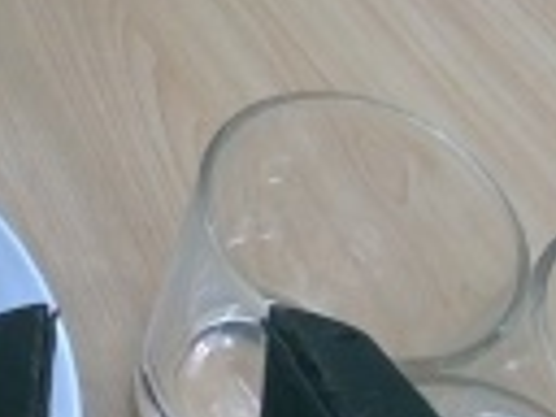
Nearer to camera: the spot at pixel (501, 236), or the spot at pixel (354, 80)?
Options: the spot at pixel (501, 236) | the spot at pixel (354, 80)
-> the spot at pixel (501, 236)
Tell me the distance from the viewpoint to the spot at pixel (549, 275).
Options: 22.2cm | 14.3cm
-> 22.2cm
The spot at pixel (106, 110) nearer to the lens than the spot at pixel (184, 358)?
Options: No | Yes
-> No
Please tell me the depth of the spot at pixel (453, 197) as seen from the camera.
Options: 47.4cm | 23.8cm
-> 23.8cm
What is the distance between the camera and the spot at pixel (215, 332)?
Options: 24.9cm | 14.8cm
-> 24.9cm
